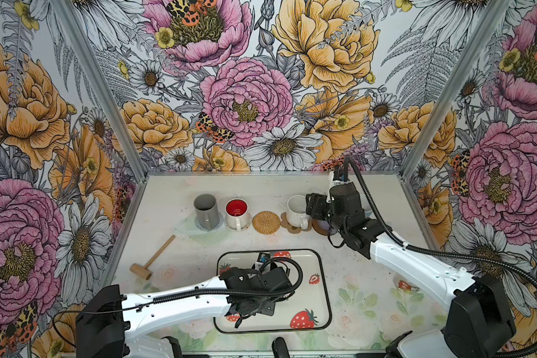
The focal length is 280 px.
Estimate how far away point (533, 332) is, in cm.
69.4
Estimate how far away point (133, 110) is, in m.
1.048
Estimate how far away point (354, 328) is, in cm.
82.7
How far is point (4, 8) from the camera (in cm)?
61.5
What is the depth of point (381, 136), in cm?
114.5
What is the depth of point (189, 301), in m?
0.480
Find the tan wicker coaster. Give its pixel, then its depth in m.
(266, 223), 1.071 m
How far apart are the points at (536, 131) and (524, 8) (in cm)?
33.0
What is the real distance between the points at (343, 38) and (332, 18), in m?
0.069
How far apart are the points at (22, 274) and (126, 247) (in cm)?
36.1
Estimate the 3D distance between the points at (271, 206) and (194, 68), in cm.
58.3
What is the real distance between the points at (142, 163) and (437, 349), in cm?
121.4
